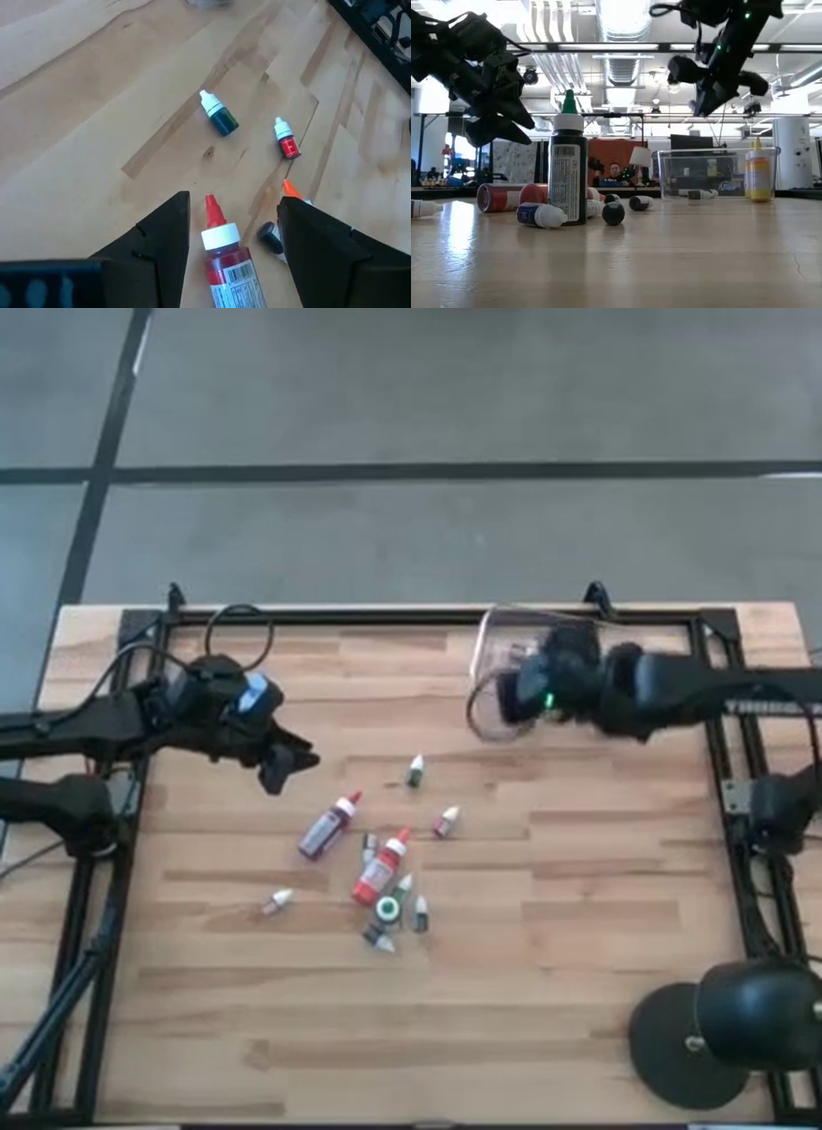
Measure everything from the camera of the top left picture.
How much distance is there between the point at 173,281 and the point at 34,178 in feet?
0.441

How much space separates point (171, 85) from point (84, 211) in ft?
0.451

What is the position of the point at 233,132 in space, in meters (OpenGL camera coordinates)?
(0.028, 0.022, -0.274)

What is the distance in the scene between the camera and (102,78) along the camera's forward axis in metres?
0.224

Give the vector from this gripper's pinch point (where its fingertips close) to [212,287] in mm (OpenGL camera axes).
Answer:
(-8, -71, -78)

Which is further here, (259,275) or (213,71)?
(213,71)

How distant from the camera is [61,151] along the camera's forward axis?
0.607 feet

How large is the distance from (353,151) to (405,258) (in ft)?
1.175

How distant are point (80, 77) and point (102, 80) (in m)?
0.016

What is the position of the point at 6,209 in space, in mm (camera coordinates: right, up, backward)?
(-112, -31, -157)

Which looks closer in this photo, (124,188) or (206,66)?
(124,188)

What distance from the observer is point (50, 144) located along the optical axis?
0.601 feet

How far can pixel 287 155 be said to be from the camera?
290 millimetres

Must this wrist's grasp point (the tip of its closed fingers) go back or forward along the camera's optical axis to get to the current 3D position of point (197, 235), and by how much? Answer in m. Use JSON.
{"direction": "forward", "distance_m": 0.100}

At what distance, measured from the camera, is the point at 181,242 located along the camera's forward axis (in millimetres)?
86

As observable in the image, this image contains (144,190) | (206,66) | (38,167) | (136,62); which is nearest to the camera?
(38,167)

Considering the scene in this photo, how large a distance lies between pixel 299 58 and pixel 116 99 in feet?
0.968

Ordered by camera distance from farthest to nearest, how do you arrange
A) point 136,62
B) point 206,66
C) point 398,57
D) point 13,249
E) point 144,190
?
point 398,57
point 206,66
point 136,62
point 144,190
point 13,249

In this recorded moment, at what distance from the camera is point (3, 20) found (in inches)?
7.94

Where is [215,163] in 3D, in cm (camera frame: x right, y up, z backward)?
(0.9, -0.9, -24.7)

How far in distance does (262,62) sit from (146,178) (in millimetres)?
230

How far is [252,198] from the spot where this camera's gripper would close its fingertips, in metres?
0.147

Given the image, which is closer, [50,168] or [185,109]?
[50,168]

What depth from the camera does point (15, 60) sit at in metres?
0.194

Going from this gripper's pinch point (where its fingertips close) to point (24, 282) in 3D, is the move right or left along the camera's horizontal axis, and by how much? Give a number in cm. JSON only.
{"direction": "left", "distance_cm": 3.6}

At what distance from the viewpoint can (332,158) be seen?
0.345m

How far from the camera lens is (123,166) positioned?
20.3 cm
